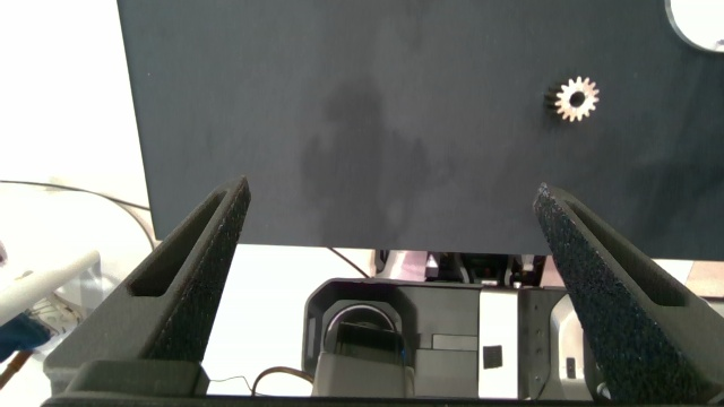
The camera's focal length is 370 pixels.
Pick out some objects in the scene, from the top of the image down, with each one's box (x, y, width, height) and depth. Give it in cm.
copper gear: [554, 77, 46, 45]; 36.4 cm
white tube: [0, 250, 100, 76]; 102.2 cm

